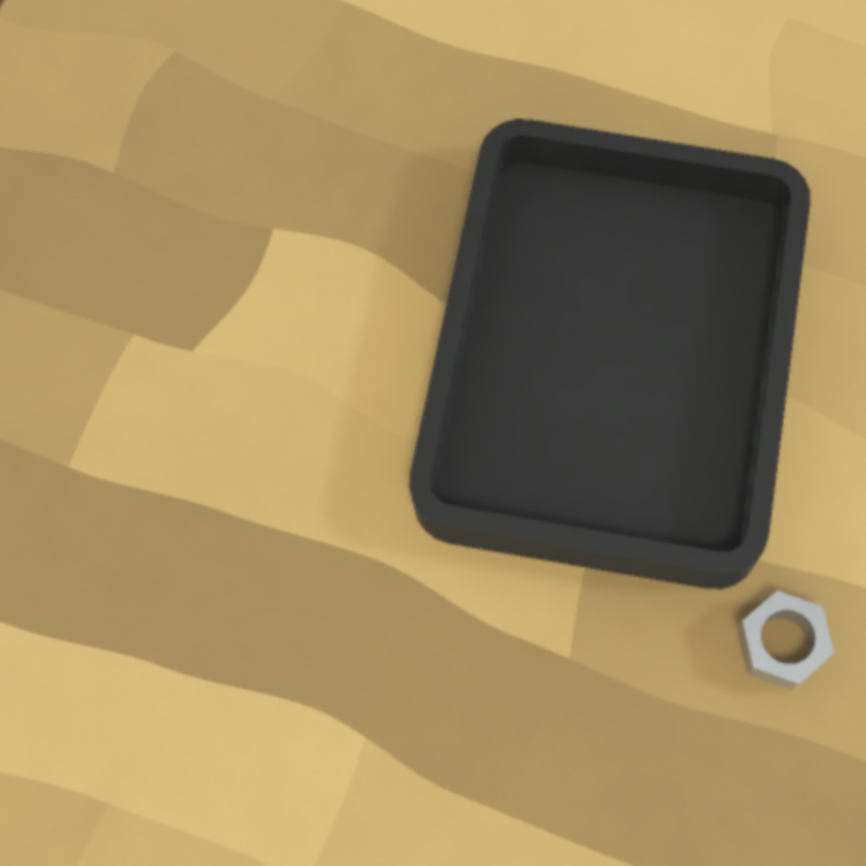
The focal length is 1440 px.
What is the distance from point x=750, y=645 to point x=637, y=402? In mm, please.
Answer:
68
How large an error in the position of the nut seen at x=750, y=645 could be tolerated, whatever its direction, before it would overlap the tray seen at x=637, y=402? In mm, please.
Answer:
8
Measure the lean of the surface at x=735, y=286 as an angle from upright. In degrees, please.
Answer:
90
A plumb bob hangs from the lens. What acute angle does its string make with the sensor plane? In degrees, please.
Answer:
71
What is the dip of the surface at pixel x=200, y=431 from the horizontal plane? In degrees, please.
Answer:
0
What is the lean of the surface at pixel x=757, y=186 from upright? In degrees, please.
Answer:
0
